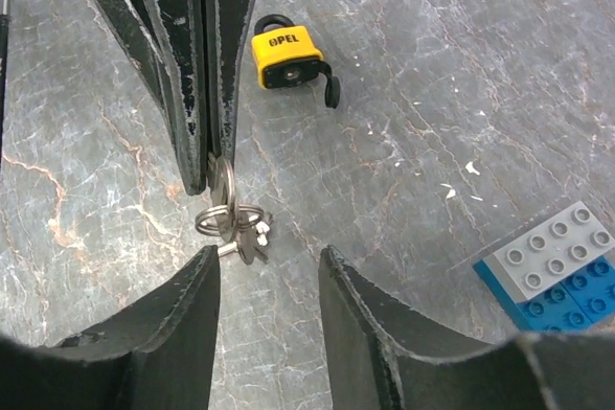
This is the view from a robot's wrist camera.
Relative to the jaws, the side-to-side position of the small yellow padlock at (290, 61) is 0.013 metres right.
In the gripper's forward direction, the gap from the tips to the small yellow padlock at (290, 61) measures 0.208 metres.
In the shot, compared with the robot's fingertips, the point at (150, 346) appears lower.
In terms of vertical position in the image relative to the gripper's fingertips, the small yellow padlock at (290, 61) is further up.
